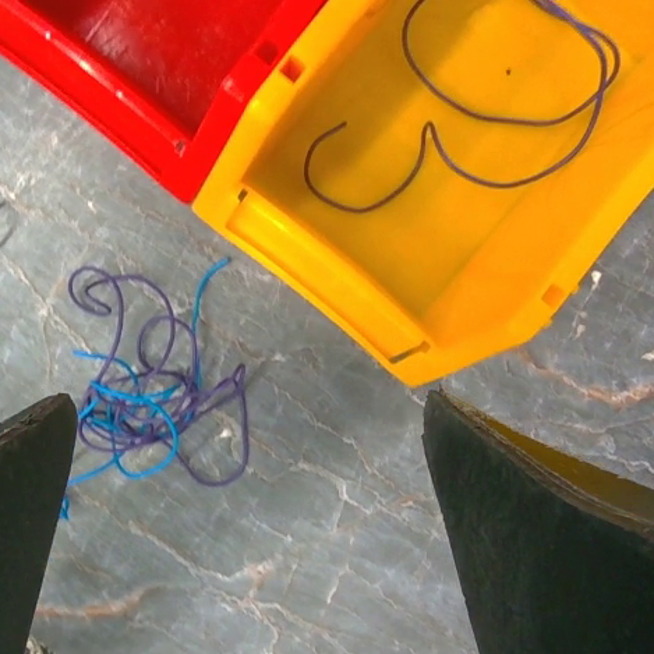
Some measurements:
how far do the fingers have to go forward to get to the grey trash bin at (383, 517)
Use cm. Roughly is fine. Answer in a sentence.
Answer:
I can't tell, because I don't see any grey trash bin.
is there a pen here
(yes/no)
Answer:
No
